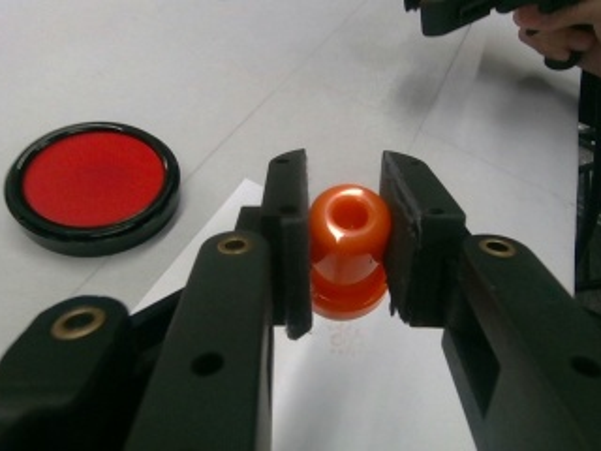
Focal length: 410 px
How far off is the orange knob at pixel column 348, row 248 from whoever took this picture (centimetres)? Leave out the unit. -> 9.3
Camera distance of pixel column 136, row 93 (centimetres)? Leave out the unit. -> 23.3
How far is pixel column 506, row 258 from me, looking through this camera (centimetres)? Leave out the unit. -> 6.9
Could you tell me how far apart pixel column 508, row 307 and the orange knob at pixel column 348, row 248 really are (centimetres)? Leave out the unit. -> 4.0
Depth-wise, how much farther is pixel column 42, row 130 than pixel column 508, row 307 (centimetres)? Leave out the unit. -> 14.5
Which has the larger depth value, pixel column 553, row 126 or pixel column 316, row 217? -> pixel column 553, row 126
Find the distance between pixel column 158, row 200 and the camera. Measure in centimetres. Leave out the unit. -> 17.6
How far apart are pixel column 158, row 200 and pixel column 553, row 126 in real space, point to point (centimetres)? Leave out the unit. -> 28.5
